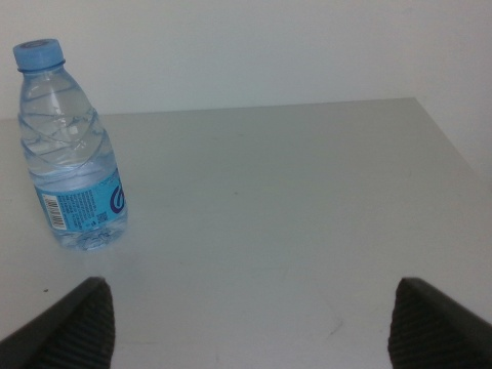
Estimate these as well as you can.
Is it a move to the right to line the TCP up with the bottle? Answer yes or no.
no
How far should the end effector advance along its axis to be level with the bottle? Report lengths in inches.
approximately 8.9 inches
